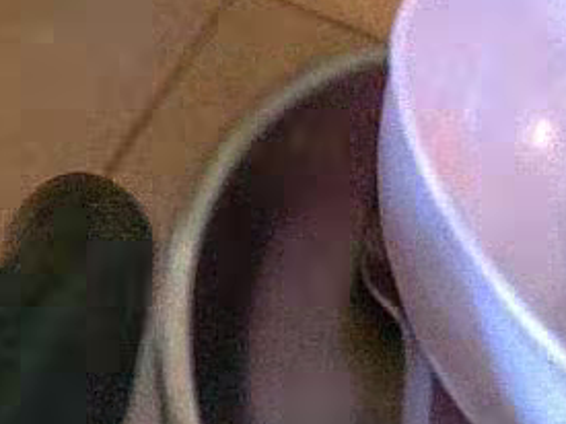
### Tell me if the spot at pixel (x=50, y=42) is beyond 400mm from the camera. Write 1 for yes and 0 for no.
0

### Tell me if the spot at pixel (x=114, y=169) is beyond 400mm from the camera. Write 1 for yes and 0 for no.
0

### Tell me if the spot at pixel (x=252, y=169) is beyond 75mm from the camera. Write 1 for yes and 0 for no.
1

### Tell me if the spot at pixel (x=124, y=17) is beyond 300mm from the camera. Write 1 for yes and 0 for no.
0

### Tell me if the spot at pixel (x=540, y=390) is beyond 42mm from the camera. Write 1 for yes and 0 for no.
1

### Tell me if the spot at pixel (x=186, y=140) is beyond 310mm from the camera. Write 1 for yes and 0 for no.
0

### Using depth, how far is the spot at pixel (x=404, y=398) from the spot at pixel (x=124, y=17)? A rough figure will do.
approximately 132mm

